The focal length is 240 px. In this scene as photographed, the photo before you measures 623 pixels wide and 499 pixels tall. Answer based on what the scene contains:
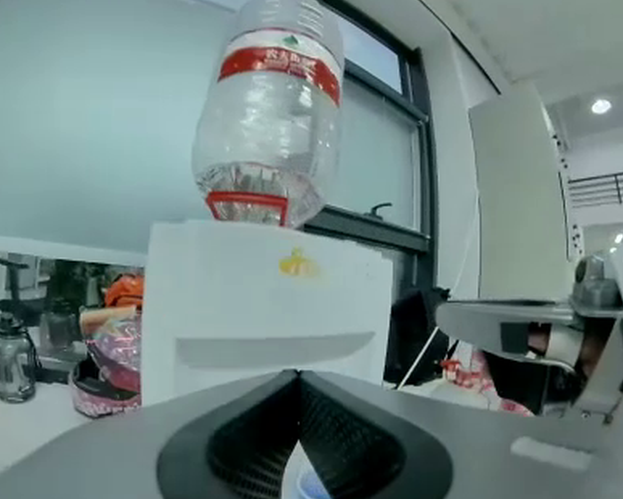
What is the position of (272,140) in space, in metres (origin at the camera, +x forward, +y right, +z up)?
(0.294, -0.048, 0.139)

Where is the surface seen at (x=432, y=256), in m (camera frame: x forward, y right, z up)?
(1.336, 0.696, -0.038)

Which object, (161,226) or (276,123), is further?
(276,123)

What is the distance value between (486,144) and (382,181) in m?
0.63

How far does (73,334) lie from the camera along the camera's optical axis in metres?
0.62

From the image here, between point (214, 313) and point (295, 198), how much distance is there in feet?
0.62

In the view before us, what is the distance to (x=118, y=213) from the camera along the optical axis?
2.082ft

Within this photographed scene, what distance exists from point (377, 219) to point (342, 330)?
3.029 feet

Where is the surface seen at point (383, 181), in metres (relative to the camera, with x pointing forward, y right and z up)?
(1.256, 0.386, 0.364)

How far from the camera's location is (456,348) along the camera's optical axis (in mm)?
991

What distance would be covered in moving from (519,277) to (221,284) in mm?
1275

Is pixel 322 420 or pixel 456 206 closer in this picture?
pixel 322 420

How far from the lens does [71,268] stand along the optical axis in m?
0.58

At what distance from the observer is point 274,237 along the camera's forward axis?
8.65 inches

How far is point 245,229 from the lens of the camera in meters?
0.21

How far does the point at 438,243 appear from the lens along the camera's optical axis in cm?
133.2

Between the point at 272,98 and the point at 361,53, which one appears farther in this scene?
the point at 361,53

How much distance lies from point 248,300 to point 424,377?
93.2 centimetres

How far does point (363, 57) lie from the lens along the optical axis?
4.233 feet

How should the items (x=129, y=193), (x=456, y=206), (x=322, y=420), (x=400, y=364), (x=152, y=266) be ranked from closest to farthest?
(x=322, y=420) < (x=152, y=266) < (x=129, y=193) < (x=400, y=364) < (x=456, y=206)

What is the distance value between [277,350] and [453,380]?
82.0 centimetres

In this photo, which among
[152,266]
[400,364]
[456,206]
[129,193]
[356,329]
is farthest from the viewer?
[456,206]

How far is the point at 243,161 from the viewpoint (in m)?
0.29
